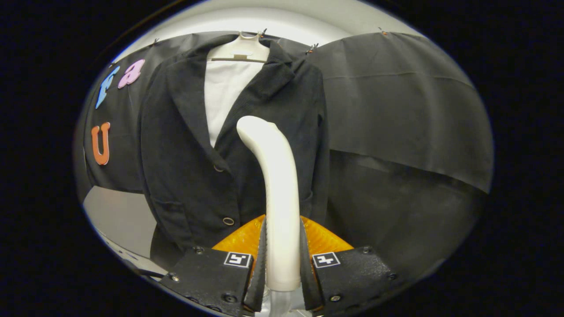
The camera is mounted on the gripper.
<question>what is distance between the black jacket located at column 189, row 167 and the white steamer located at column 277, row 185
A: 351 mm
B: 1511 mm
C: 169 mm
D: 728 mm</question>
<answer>C: 169 mm</answer>
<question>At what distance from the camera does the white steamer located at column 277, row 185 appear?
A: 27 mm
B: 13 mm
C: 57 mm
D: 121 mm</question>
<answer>D: 121 mm</answer>
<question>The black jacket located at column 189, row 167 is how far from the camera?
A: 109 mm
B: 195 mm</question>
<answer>B: 195 mm</answer>
